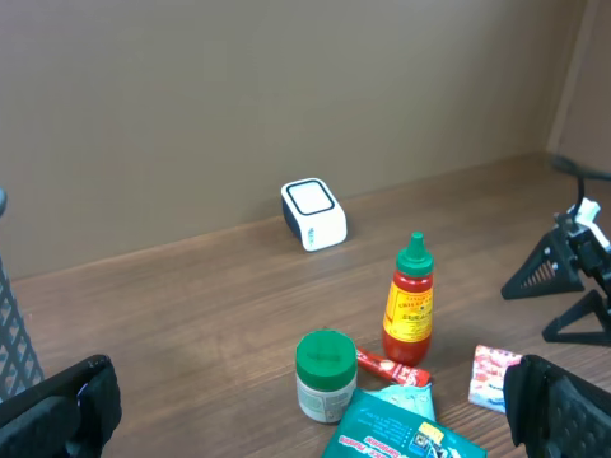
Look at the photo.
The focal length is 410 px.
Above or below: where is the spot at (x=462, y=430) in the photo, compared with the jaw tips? Below
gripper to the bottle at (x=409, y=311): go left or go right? Right
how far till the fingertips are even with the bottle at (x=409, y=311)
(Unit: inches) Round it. ~12 inches
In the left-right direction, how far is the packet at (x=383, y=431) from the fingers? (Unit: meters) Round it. 0.06 meters right
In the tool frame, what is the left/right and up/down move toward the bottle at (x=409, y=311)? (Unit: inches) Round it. 4 inches right; 9 inches down
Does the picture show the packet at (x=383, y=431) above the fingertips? No
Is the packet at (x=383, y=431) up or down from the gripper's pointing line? Down
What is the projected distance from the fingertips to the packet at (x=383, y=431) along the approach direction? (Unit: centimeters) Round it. ~20 centimeters
